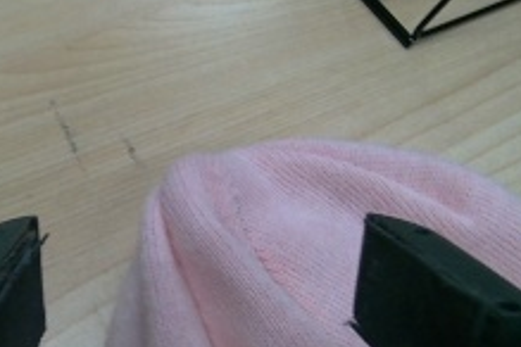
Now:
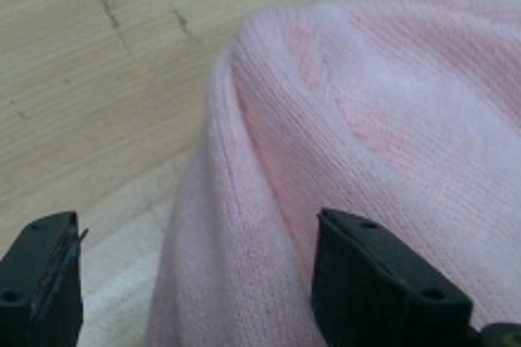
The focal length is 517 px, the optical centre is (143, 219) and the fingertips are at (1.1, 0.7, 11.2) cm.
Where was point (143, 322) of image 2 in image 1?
out of view
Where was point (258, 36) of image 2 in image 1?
[180, 178]
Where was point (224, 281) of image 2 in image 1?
out of view
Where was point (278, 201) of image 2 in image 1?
[198, 310]
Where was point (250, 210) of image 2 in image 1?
[172, 320]
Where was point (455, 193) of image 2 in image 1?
[337, 309]
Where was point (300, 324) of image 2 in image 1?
out of view
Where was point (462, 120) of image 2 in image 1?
[345, 247]
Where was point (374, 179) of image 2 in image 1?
[269, 297]
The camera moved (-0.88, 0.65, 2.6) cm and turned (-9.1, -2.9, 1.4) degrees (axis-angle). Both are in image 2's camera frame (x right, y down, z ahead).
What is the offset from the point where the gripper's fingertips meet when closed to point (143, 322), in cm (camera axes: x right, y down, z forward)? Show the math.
Match in image 1: out of view, so can't triangulate
Depth ≈ 14.6 cm
Right of the camera = (x − centre x) × depth / focal length = (143 − 143) × 14.6 / 517 = 0.0 cm
Down from the camera = (y − centre y) × depth / focal length = (322 − 219) × 14.6 / 517 = 2.9 cm
Offset = (right, down, depth) − fingertips = (0.0, 2.9, 14.6) − (1.1, 0.7, 11.2) = (-1.1, 2.2, 3.4) cm
Between the fingers? no
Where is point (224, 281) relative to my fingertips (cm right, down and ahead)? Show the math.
Match in image 1: out of view, so can't triangulate
Depth ≈ 12.5 cm
Right of the camera = (x − centre x) × depth / focal length = (224 − 143) × 12.5 / 517 = 2.0 cm
Down from the camera = (y − centre y) × depth / focal length = (281 − 219) × 12.5 / 517 = 1.5 cm
Offset = (right, down, depth) − fingertips = (2.0, 1.5, 12.5) − (1.1, 0.7, 11.2) = (0.9, 0.8, 1.3) cm
Between the fingers? maybe
